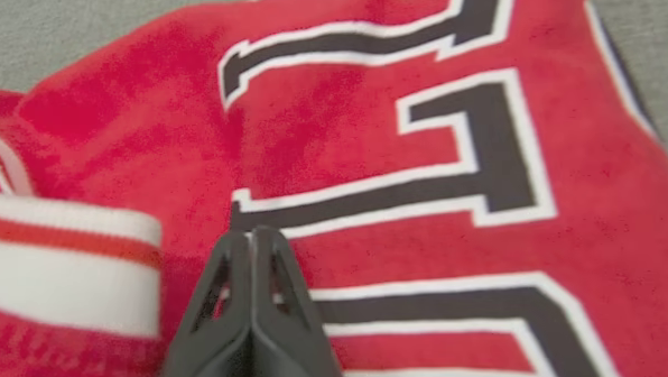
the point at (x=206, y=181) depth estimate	5.0 inches
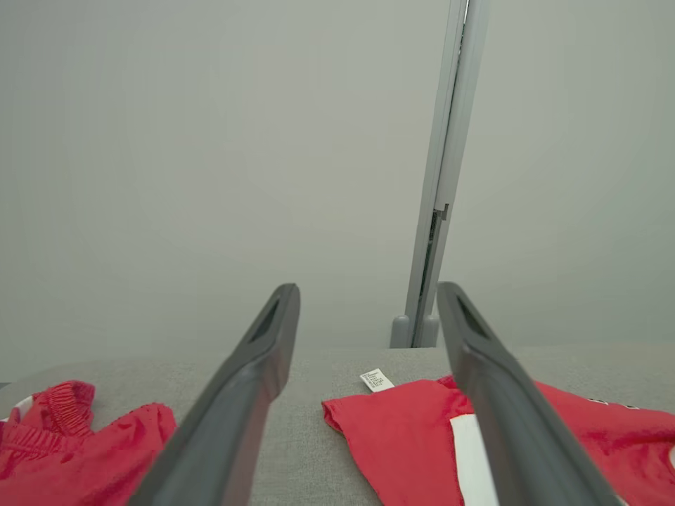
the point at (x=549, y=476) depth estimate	2.0 inches
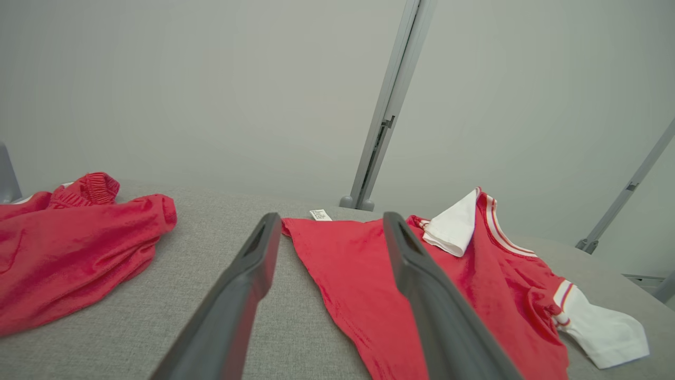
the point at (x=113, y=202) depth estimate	12.6 inches
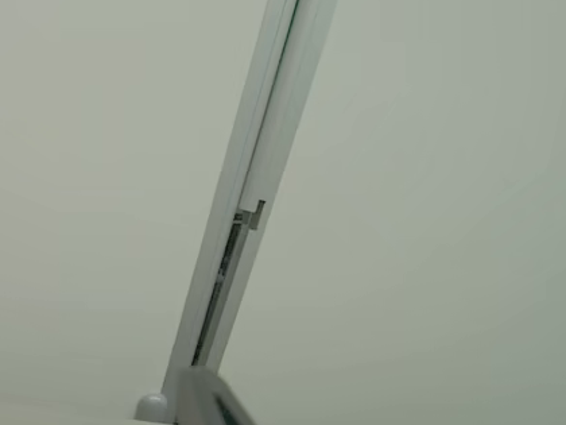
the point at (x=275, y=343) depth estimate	33.9 inches
